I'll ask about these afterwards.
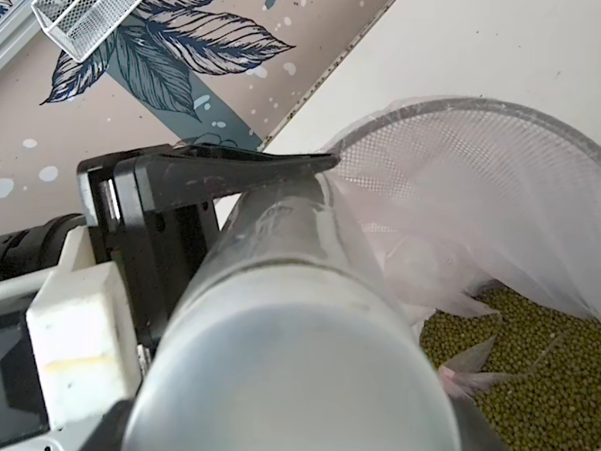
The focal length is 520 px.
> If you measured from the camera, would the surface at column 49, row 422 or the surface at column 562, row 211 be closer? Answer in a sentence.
That would be the surface at column 49, row 422.
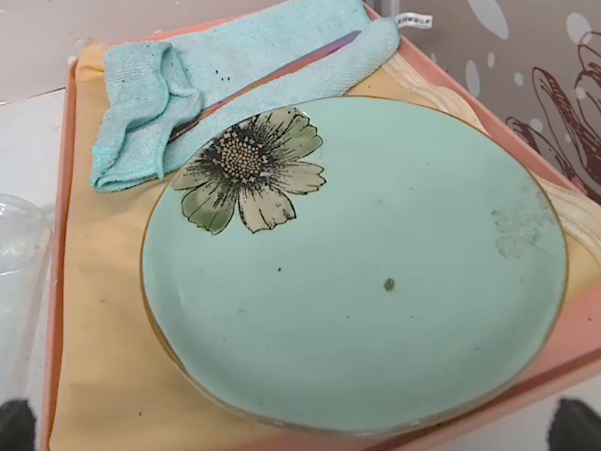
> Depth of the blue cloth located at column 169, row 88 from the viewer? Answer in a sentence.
The depth is 369 mm.
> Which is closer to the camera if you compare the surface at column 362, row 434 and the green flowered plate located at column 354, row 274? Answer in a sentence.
It looks like the surface at column 362, row 434 is nearer.
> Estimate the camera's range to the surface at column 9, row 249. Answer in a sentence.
Its depth is about 302 mm.
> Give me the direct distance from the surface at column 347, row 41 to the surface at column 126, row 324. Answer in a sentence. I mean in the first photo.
That's roughly 799 mm.
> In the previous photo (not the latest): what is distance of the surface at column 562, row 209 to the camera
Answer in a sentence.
That's 357 mm.
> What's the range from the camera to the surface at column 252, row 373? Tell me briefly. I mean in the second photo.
About 218 mm from the camera.
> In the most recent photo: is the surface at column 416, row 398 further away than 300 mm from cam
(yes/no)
No.
